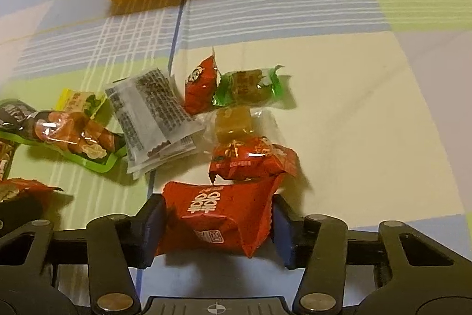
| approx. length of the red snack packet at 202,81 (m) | 0.031 |
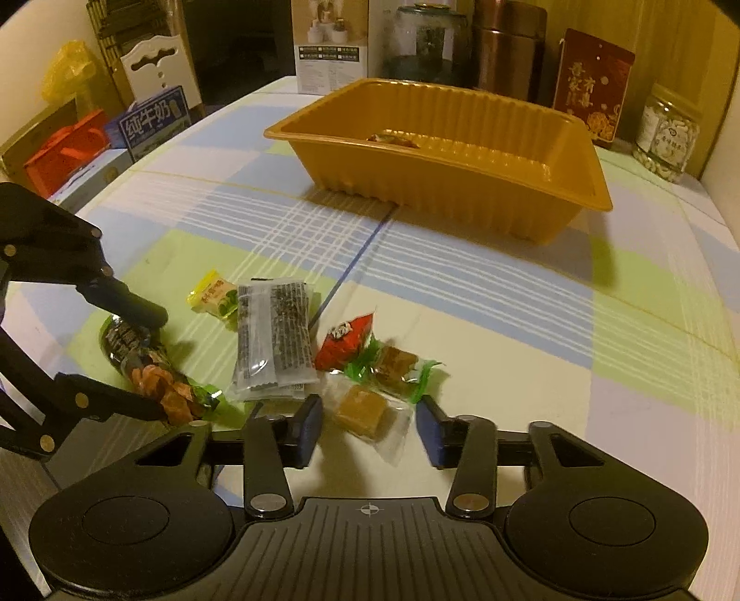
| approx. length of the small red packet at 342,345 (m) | 0.031 |
